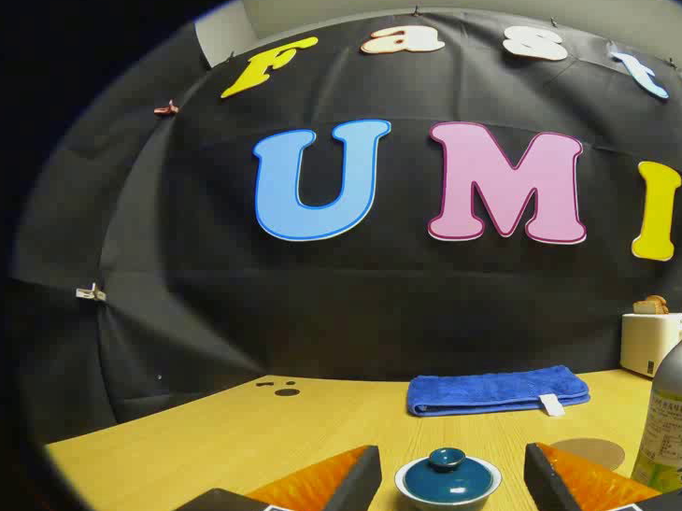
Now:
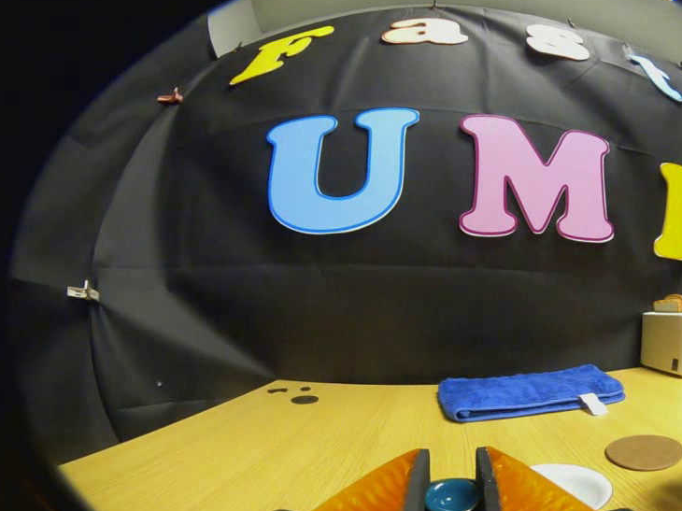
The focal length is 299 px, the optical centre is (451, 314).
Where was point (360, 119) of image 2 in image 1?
[336, 131]
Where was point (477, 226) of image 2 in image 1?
[445, 231]
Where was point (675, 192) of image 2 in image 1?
[655, 192]
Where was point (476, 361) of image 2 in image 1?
[448, 360]
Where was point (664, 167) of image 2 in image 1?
[643, 166]
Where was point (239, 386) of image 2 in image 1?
[233, 380]
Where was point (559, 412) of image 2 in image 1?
[516, 411]
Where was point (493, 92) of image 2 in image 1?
[465, 99]
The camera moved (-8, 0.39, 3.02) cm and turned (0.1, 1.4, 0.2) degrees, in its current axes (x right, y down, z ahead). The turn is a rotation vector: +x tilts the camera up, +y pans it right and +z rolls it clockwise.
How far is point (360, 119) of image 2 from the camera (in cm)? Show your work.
In image 1: (336, 131)
Lens distortion: too large to triangulate
Depth ≈ 49.2 cm
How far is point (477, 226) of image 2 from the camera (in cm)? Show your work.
In image 1: (445, 231)
Lens distortion: too large to triangulate
Depth ≈ 58.5 cm
